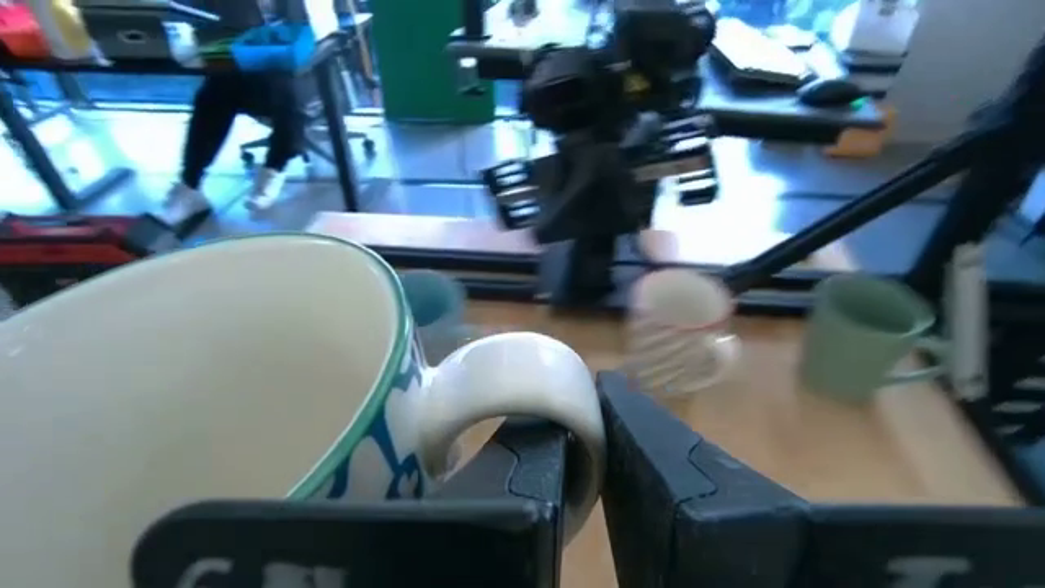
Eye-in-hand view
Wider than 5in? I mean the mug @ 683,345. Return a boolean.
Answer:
False
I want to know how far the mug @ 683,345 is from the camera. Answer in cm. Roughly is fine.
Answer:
About 45cm
